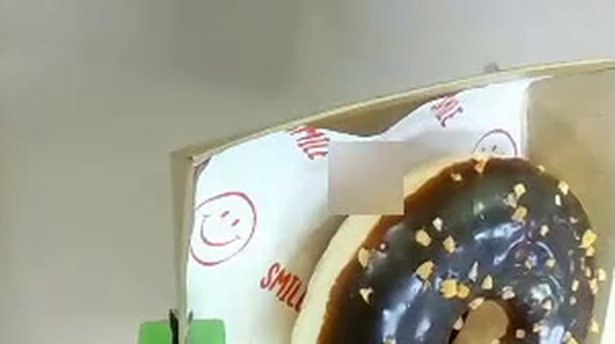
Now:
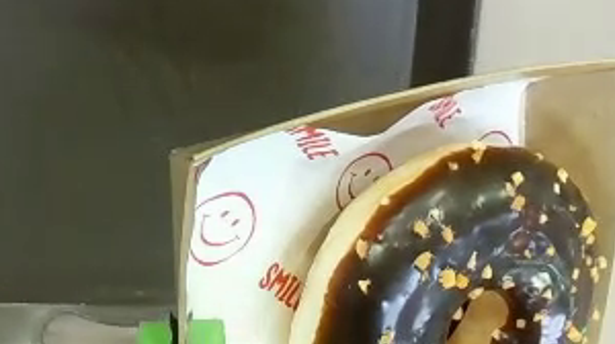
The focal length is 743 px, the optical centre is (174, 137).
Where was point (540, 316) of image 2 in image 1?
moved
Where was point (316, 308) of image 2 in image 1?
moved
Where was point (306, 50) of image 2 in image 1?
out of view
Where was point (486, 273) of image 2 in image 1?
moved
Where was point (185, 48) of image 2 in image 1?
out of view
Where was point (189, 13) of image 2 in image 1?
out of view
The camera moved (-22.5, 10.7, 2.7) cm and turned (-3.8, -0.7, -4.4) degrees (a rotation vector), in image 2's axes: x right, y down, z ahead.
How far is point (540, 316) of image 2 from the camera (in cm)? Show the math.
Same point in image 1: it moved, so can't triangulate
Estimated depth ~ 16.6 cm
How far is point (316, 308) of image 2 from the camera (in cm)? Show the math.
Same point in image 1: it moved, so can't triangulate
Estimated depth ~ 15.7 cm
